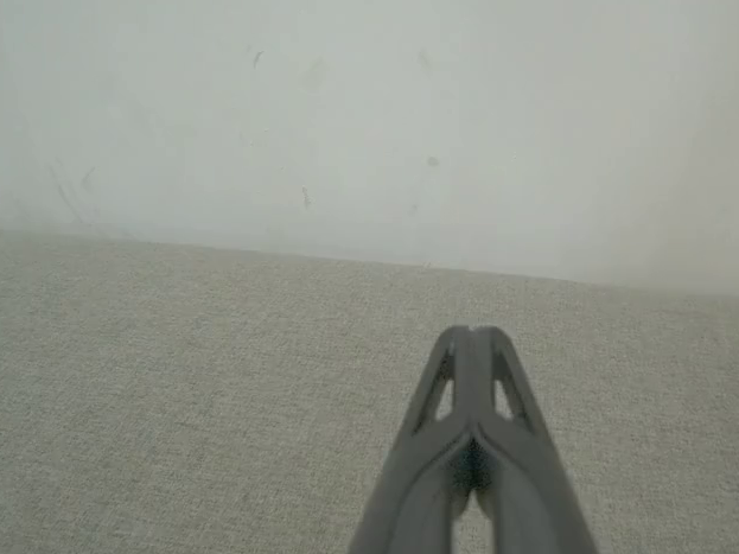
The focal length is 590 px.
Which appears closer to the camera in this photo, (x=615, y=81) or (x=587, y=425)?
(x=587, y=425)

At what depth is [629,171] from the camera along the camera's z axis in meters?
0.49

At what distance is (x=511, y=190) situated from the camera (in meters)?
0.53

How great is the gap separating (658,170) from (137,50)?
0.47 metres

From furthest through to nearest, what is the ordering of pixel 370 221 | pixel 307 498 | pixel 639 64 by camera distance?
pixel 370 221 > pixel 639 64 > pixel 307 498

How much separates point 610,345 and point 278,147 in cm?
36.2

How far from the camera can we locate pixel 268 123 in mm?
559

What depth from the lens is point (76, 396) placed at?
1.065 feet

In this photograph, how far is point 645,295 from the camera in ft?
1.35

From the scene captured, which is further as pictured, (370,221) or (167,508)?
(370,221)

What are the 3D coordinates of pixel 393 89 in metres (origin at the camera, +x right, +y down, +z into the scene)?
(0.020, -0.162, 0.507)

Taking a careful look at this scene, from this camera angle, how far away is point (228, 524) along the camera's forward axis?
0.25 m

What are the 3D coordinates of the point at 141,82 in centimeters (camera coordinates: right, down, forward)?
(-20.6, -17.9, 57.3)

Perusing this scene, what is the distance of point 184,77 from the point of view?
0.56 metres

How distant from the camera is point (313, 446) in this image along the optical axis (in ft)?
0.93

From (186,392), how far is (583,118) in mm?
367

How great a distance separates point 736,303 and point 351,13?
1.252 ft

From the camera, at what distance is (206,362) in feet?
1.13

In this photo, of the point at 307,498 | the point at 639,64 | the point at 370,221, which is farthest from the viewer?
the point at 370,221

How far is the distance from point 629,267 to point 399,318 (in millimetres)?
281

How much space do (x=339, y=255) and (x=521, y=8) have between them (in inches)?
11.75

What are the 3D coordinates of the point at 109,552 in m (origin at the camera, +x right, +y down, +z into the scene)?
(-0.099, 0.107, 0.246)
